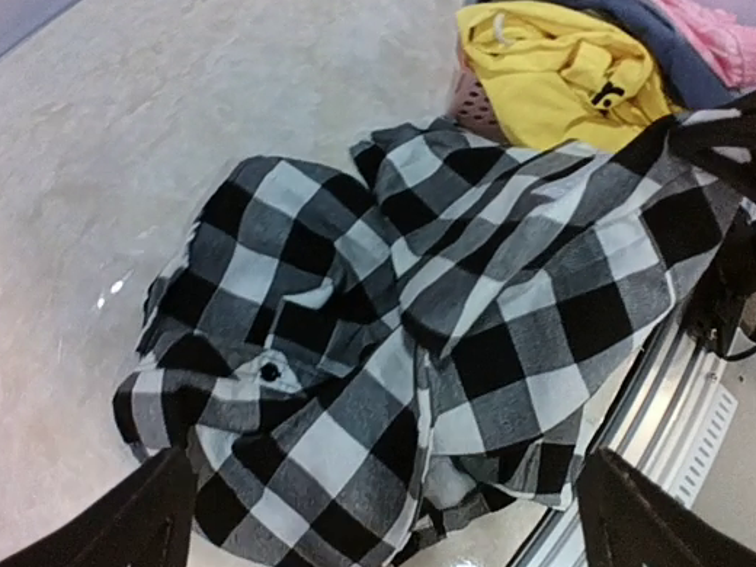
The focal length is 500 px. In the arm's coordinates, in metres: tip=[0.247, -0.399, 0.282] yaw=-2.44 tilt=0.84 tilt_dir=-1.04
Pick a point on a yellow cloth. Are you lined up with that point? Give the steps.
Yellow cloth: pixel (564, 76)
Going straight down, the gripper lands at: (320, 443)
Error right in the image ≈ 0.174 m
Error up in the image ≈ 0.268 m
Image right, in the arm's axes = (cos(yaw), sin(yaw)) = (cos(-2.44), sin(-2.44)) = (-0.764, -0.645)
Image up, in the arm's axes = (-sin(yaw), cos(yaw)) = (0.645, -0.764)
Move = error right × image right + error up × image up = 0.174 × (-0.764, -0.645) + 0.268 × (0.645, -0.764) = (0.040, -0.317) m
Goal = tip + move = (0.247, -0.399) + (0.040, -0.317) = (0.287, -0.716) m
Distance to move = √(0.040² + (-0.317)²) = 0.320 m
Lined up (within 0.02 m)? 0.320 ≥ 0.02, so no
